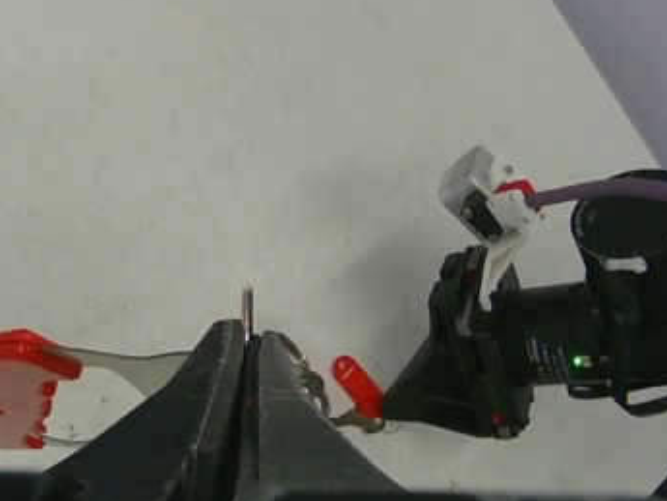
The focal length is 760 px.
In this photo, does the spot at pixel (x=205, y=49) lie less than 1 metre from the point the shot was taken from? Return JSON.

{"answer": true}

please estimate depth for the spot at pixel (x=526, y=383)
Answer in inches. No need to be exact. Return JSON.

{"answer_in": 17}

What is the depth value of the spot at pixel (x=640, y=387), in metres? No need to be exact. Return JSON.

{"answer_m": 0.41}

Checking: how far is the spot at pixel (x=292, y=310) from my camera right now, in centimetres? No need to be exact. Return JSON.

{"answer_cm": 52}

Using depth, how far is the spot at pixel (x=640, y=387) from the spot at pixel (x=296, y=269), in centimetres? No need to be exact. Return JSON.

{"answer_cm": 23}

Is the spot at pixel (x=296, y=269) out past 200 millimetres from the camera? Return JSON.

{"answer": true}

